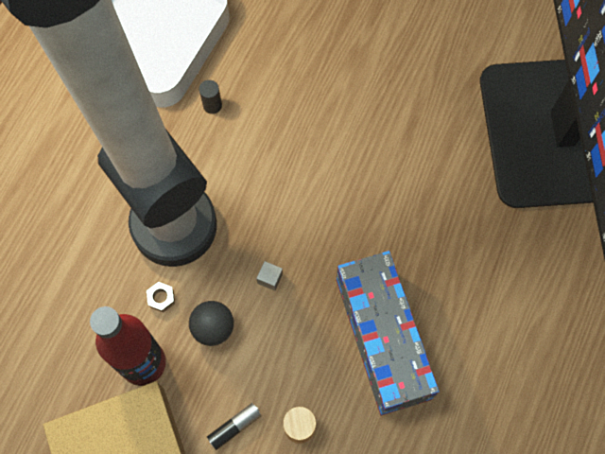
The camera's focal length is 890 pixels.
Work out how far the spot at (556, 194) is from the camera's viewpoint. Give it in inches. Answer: 47.5
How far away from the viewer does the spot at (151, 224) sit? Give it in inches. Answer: 40.0
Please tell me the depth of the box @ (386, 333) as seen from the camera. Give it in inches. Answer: 42.6
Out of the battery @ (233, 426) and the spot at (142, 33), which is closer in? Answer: battery @ (233, 426)
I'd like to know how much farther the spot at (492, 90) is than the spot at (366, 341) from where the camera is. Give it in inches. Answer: 7.1
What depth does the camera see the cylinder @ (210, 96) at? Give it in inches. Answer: 47.7
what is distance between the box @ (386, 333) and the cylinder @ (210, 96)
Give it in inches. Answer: 15.9
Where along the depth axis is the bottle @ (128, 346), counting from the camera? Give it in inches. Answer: 38.5
